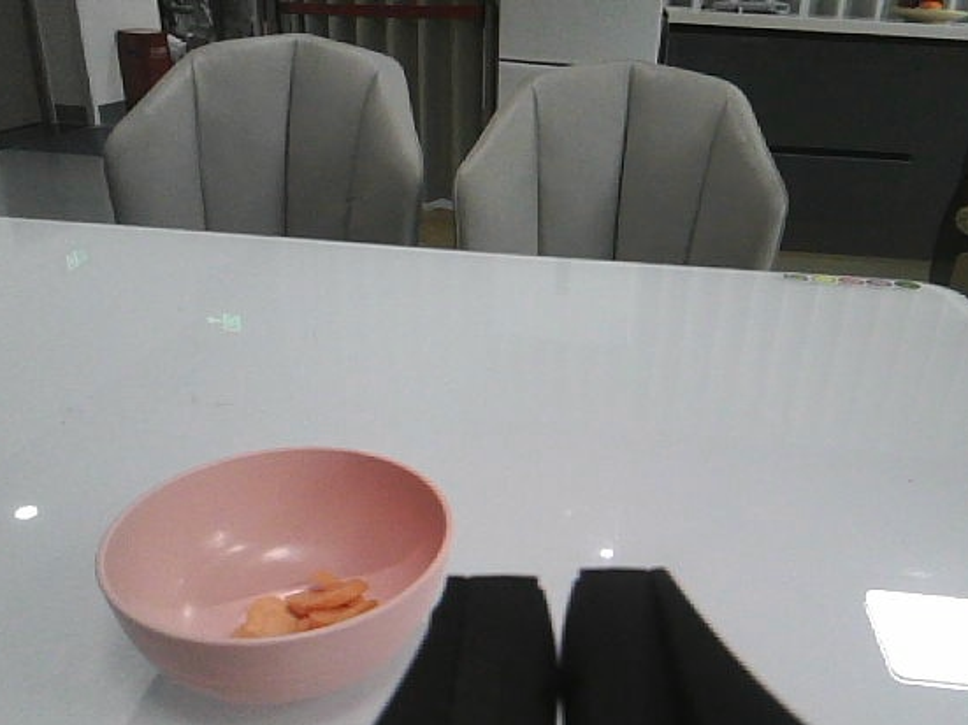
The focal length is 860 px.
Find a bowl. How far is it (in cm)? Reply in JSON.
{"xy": [245, 527], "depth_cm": 37.2}
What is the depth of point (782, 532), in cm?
46.6
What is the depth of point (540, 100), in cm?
128.6
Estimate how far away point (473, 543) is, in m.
0.441
